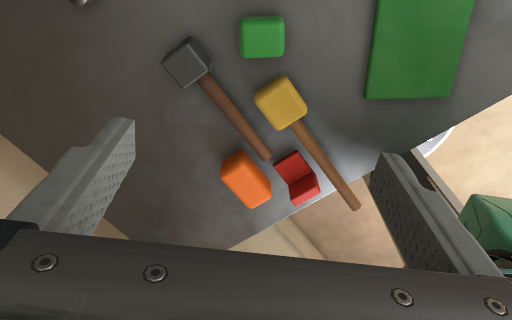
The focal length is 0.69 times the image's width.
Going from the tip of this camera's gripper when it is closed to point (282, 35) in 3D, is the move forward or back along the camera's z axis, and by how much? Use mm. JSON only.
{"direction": "forward", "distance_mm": 305}

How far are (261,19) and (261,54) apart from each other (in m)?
0.044

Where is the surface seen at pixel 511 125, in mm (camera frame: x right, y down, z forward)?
(1190, -161, 1661)

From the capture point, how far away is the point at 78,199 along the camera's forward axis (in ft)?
0.344

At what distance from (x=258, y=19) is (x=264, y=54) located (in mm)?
45

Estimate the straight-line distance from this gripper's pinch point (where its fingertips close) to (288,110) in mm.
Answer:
374

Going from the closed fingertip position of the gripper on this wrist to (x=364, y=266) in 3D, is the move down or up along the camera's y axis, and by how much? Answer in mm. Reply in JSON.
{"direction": "down", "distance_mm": 26}

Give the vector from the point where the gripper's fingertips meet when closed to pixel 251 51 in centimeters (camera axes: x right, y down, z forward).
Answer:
(-0.7, -14.3, 31.3)

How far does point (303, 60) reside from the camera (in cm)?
51.9

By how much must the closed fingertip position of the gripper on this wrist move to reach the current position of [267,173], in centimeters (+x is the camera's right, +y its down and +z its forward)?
(1.9, 2.6, 45.5)

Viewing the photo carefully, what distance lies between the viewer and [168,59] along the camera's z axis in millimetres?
472

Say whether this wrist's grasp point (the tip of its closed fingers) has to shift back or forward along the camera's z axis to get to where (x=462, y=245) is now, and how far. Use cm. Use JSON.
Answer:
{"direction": "back", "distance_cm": 5.3}

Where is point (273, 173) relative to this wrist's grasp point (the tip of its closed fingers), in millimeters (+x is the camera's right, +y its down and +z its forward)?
(30, 26, 455)

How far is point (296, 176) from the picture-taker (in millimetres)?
609

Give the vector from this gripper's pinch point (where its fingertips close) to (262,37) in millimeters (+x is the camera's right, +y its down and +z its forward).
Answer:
(8, -159, 304)

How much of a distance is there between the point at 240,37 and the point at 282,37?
5.6cm

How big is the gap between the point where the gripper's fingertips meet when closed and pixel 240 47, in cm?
34.8

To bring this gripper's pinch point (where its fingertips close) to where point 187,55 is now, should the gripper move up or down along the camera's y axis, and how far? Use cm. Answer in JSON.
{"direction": "up", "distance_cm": 13.5}

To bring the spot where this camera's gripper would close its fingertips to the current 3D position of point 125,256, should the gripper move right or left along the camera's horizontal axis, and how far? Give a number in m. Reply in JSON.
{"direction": "left", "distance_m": 0.027}

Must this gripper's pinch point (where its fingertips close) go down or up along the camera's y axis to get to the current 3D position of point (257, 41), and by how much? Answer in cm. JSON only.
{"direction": "up", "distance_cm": 15.4}
